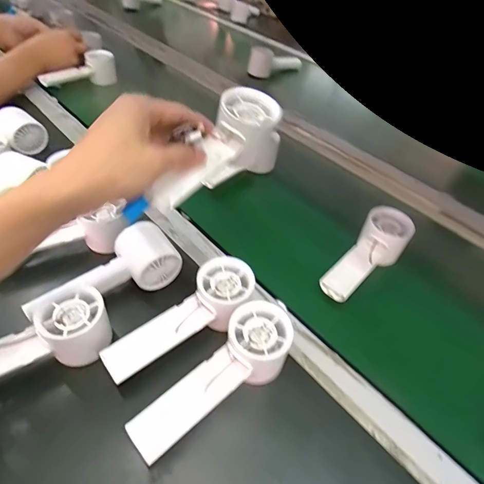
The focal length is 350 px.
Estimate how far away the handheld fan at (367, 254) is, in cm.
44.2
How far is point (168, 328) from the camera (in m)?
0.318
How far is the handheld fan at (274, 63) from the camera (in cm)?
91.5
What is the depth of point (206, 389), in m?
0.281
